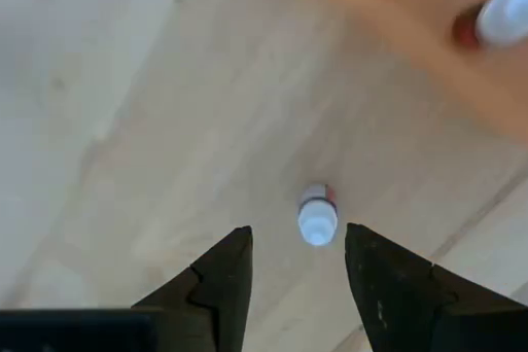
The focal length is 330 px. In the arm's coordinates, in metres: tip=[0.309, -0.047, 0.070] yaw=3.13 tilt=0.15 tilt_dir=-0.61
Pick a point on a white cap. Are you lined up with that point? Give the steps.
White cap: pixel (517, 10)
Where the gripper would land: (301, 173)
Gap right in the image ≈ 0.090 m
Gap up in the image ≈ 0.078 m
Image right, in the arm's axes = (cos(yaw), sin(yaw)) = (cos(3.13), sin(3.13)) = (-1.000, 0.012)
Image up, in the arm's axes = (-sin(yaw), cos(yaw)) = (-0.012, -1.000)
Move = gap right × image right + gap up × image up = 0.090 × (-1.000, 0.012) + 0.078 × (-0.012, -1.000) = (-0.091, -0.077) m
Goal = tip + move = (0.309, -0.047) + (-0.091, -0.077) = (0.218, -0.124) m
Length of the move = √((-0.091)² + (-0.077)²) = 0.119 m
Lined up (within 0.02 m)? 0.119 ≥ 0.02, so no
